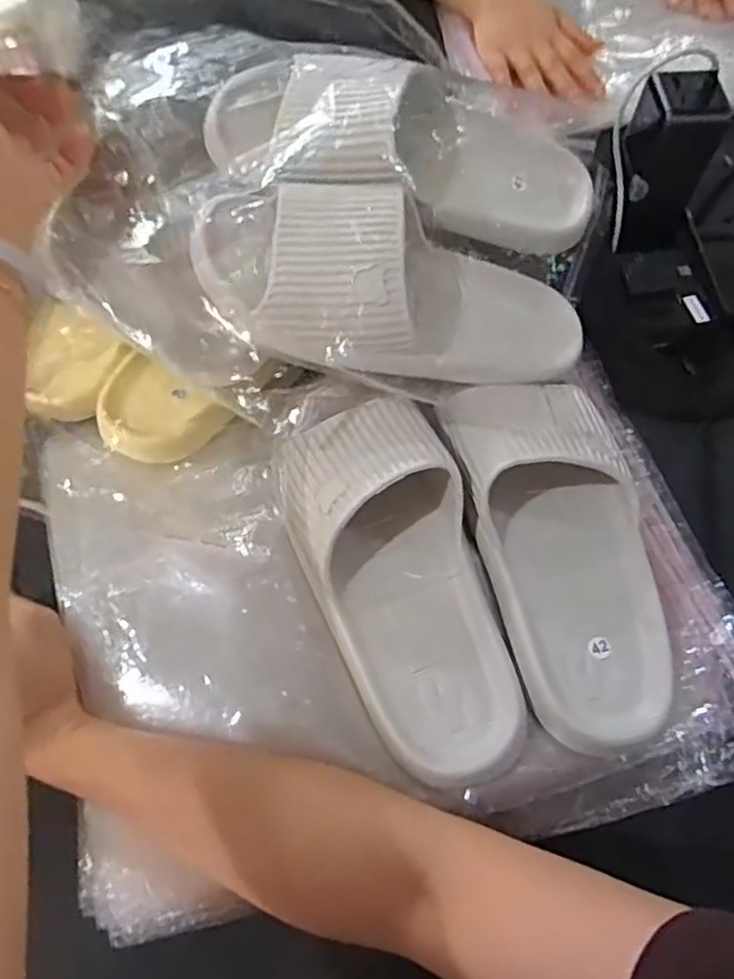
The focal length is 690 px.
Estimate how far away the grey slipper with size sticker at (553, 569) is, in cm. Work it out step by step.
Edge pixels: (513, 385), (628, 746)
Real span across the view ~ 23.0 cm
Span in pixels = sqrt((628 - 513)**2 + (746 - 385)**2) = 379 px
Distance from the camera = focal length * real span / span in pixels = 690 * 23.0 / 379 = 41.9 cm
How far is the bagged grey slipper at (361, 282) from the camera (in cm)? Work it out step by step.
Edge pixels: (192, 265), (574, 309)
Real span across the view ~ 24.2 cm
Span in pixels = sqrt((574 - 192)**2 + (309 - 265)**2) = 385 px
Distance from the camera = focal length * real span / span in pixels = 690 * 24.2 / 385 = 43.4 cm
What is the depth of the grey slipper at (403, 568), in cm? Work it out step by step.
Edge pixels: (339, 412), (481, 780)
Real span across the view ~ 23.0 cm
Span in pixels = sqrt((481 - 339)**2 + (780 - 412)**2) = 394 px
Distance from the camera = focal length * real span / span in pixels = 690 * 23.0 / 394 = 40.3 cm
